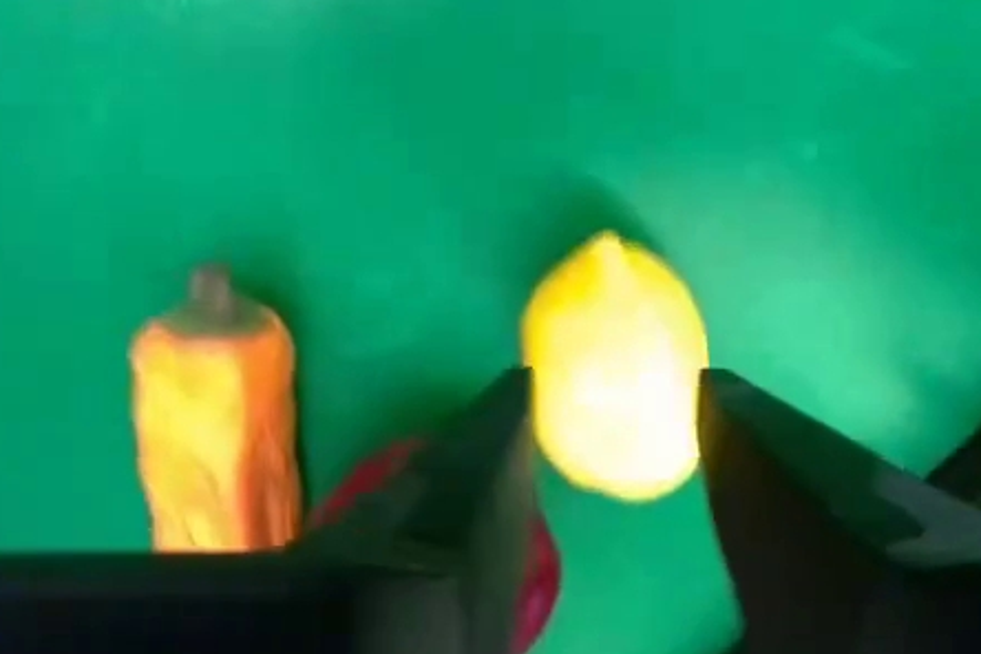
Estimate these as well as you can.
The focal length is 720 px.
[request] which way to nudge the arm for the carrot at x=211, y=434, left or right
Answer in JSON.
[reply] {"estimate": "left"}
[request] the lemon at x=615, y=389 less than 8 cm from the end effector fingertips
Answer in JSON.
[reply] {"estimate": true}
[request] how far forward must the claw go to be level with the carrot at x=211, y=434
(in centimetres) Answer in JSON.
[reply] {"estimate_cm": 5.5}
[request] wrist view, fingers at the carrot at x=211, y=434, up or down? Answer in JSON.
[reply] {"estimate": "down"}
